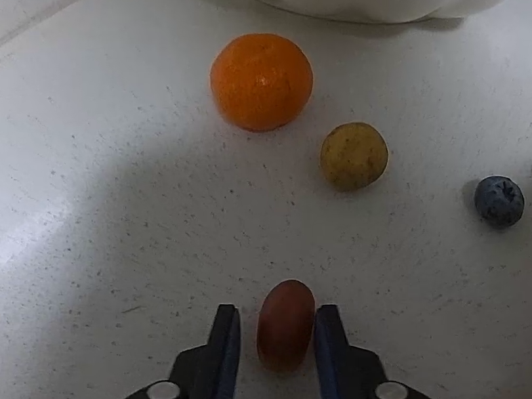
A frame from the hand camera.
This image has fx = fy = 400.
[request] Picture a shutter sliding down over the image from the top. Which gets covered first: the brown-yellow fruit @ <354, 155> or the red grape @ <285, 324>?
[reply] the brown-yellow fruit
[request] Pushing it toward the image centre, which direction does the brown-yellow fruit @ <354, 155> go: left or right?
[reply] left
[request] Does a rightward nudge carry the brown-yellow fruit @ <354, 155> toward the centre or away from the centre of the image?
[reply] away from the centre
